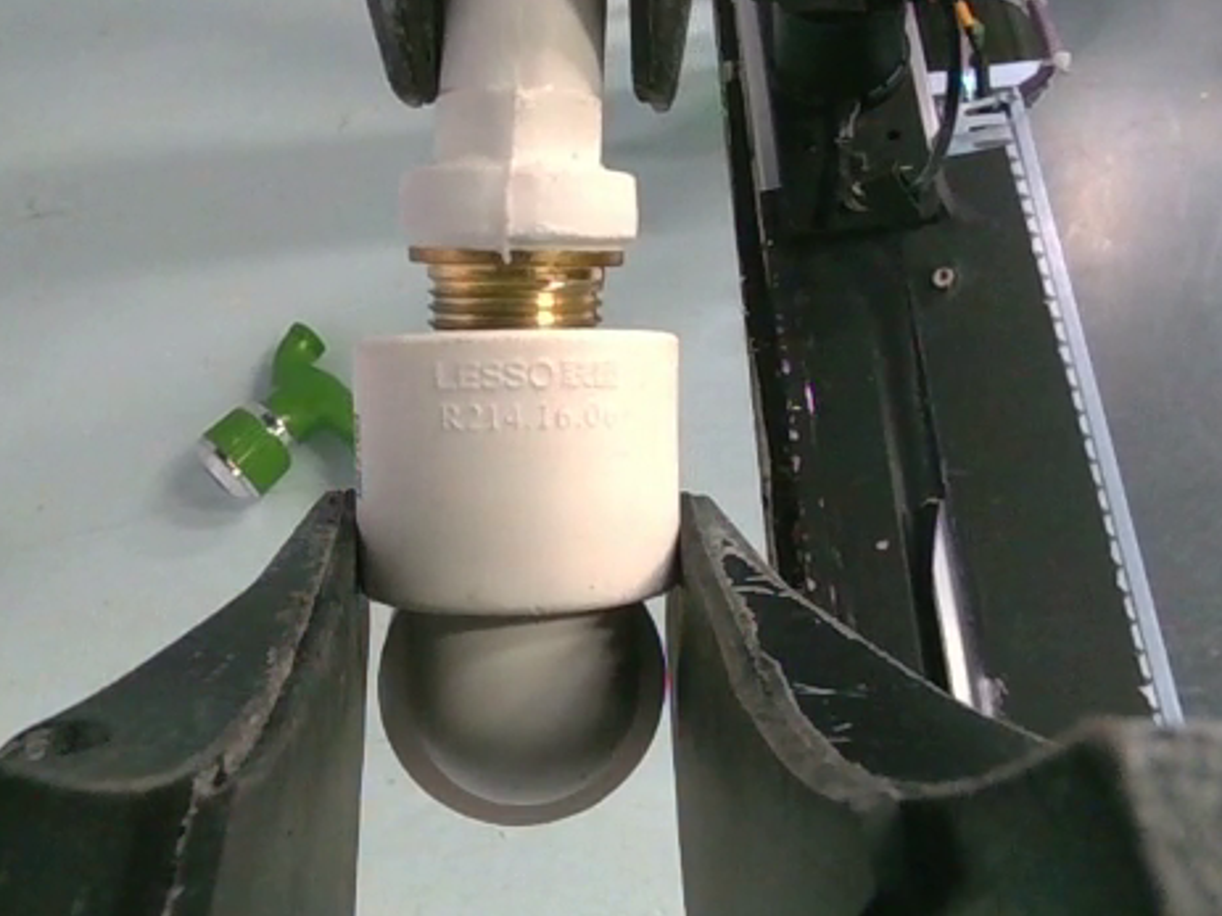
- Hey, the place where the white fitting near (518, 418) is: how would the green faucet near (254, 436) have to move to get there, in the camera's left/right, up/down and forward/back? (in millimetres) No need to be exact.
- Right 132 mm, then up 22 mm, then back 397 mm
- Is the gripper opening of 60 mm too narrow to fit around the white fitting? (Y/N)
- N
